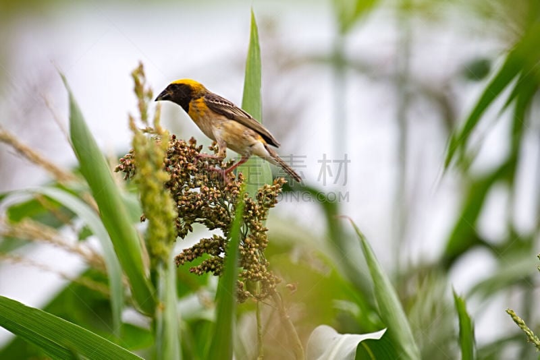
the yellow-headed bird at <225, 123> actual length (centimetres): 14.6
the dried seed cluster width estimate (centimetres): 10.8
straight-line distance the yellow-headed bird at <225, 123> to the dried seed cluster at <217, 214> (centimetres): 11.0
